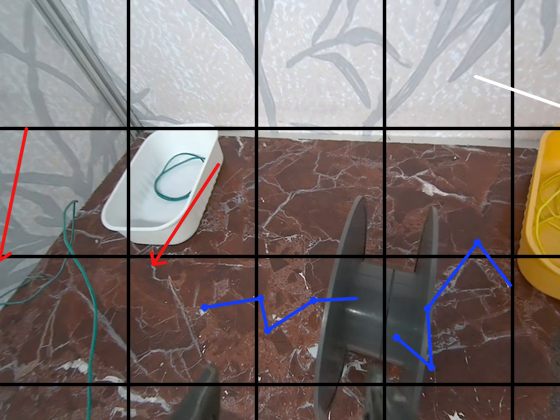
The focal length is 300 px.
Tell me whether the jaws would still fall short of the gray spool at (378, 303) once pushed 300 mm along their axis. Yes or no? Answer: no
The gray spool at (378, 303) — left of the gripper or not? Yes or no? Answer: no
